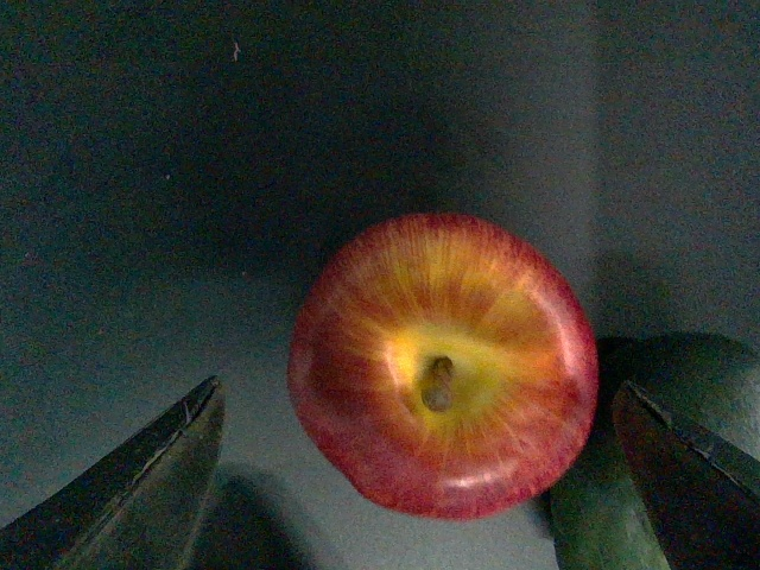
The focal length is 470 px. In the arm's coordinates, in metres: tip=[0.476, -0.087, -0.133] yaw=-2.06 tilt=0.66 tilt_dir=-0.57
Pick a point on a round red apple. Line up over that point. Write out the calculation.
Round red apple: pixel (441, 361)
Where the gripper would land: (417, 396)
Error right in the image ≈ 0.005 m
Error up in the image ≈ 0.007 m
Image right, in the arm's axes = (cos(yaw), sin(yaw)) = (cos(-2.06), sin(-2.06)) = (-0.470, -0.883)
Image up, in the arm's axes = (-sin(yaw), cos(yaw)) = (0.883, -0.470)
Move = error right · image right + error up · image up = 0.005 · (-0.470, -0.883) + 0.007 · (0.883, -0.470) = (0.004, -0.008) m
Target = tip + move = (0.476, -0.087) + (0.004, -0.008) = (0.480, -0.095) m
Distance to move = √(0.004² + (-0.008)²) = 0.009 m
Lined up to begin with (within 0.02 m)? 0.009 < 0.02, so yes
